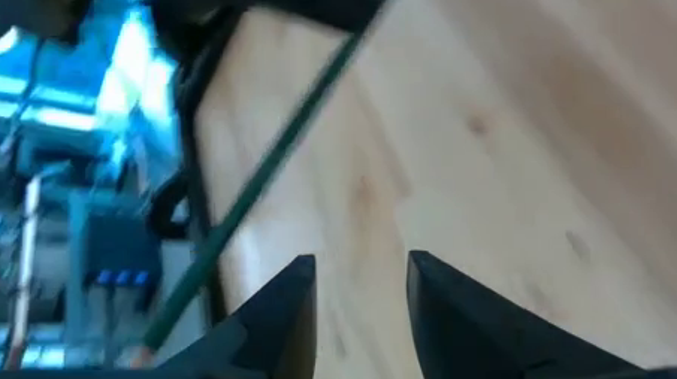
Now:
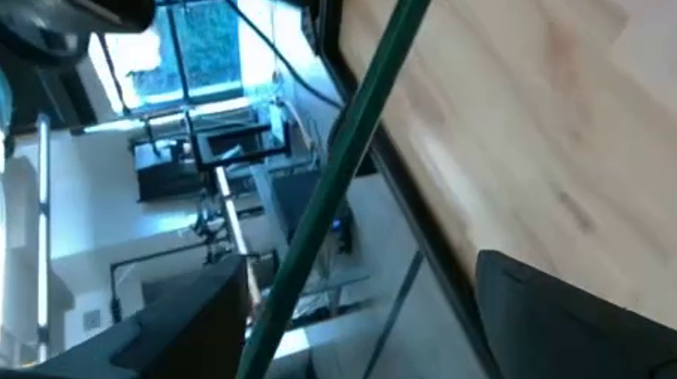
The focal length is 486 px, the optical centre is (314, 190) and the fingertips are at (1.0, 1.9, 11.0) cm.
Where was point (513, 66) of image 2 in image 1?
[328, 194]
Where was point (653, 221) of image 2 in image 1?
[389, 364]
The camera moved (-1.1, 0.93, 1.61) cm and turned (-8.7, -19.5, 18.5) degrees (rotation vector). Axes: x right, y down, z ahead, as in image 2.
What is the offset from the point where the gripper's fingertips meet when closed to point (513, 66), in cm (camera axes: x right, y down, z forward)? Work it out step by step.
In image 1: (328, 194)
Lens distortion: small, but the point shifts too little to triangulate reliably
Depth ≈ 29.9 cm
Right of the camera ≈ 12.4 cm
Down from the camera ≈ -7.7 cm
From the fingertips = (right, down, depth) - fingertips = (12.4, -7.7, 29.9) - (1.0, 1.9, 11.0) = (11.4, -9.6, 18.9) cm
Would the fingertips close on that exact spot? no
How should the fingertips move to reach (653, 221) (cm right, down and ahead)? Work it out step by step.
In image 1: (389, 364)
Lens distortion: small, but the point shifts too little to triangulate reliably
Depth ≈ 22.9 cm
Right of the camera ≈ 16.2 cm
Down from the camera ≈ 1.5 cm
From the fingertips = (right, down, depth) - fingertips = (16.2, 1.5, 22.9) - (1.0, 1.9, 11.0) = (15.2, -0.4, 11.9) cm
Would the fingertips close on that exact spot? no
